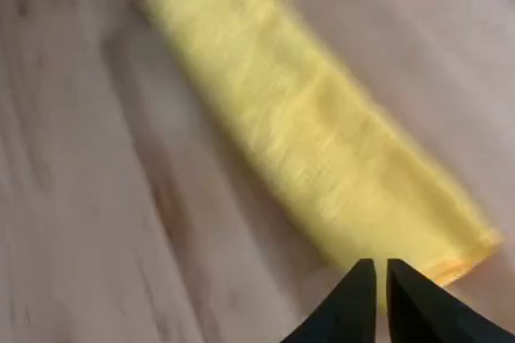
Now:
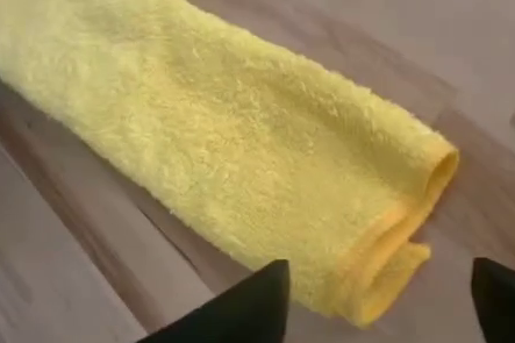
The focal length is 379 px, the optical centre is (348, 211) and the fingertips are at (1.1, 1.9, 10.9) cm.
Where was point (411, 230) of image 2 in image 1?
[456, 278]
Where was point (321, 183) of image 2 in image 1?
[408, 221]
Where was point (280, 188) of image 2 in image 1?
[377, 211]
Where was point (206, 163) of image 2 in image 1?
[321, 169]
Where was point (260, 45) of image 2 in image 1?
[390, 131]
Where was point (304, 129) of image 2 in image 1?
[405, 187]
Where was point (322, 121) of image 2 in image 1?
[420, 189]
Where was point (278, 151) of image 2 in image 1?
[382, 190]
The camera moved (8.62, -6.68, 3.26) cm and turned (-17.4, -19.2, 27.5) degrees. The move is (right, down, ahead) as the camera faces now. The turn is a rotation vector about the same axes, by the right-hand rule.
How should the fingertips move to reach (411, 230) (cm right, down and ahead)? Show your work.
In image 1: (456, 278)
Lens distortion: small
Corrected for the turn = (456, 278) rotated by (17.4, 19.2, -27.5) degrees = (607, 63)
Parallax in x = 607 - 411 = 196 px
Pixels from centre = 607 - 348 = 259 px
Depth = (focal length × move right - pixels from centre × move ahead) / parallax = (379 × 8.62 - 259 × 3.26) / 196 = (3266.98 - 844.34) / 196 = 2422.64 / 196 = 12.4 cm
Right of the camera = (x - centre x) × depth / focal length = (411 - 348) × 12.4 / 379 = 2.1 cm
Down from the camera = (y - centre y) × depth / focal length = (230 - 211) × 12.4 / 379 = 0.6 cm
From the fingertips = (right, down, depth) - fingertips = (2.1, 0.6, 12.4) - (1.1, 1.9, 10.9) = (1.0, -1.3, 1.5) cm
Between the fingers? no
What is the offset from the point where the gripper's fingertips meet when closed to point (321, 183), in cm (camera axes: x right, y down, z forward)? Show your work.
In image 1: (408, 221)
Lens distortion: small
Corrected for the turn = (408, 221) rotated by (17.4, 19.2, -27.5) degrees = (521, 32)
Parallax in x = 521 - 321 = 200 px
Pixels from centre = 521 - 348 = 173 px
Depth = (focal length × move right - pixels from centre × move ahead) / parallax = (379 × 8.62 - 173 × 3.26) / 200 = (3266.98 - 563.98) / 200 = 2703 / 200 = 13.5 cm
Right of the camera = (x - centre x) × depth / focal length = (321 - 348) × 13.5 / 379 = -1.0 cm
Down from the camera = (y - centre y) × depth / focal length = (183 - 211) × 13.5 / 379 = -1.0 cm
From the fingertips = (right, down, depth) - fingertips = (-1.0, -1.0, 13.5) - (1.1, 1.9, 10.9) = (-2.1, -2.9, 2.6) cm
Between the fingers? no
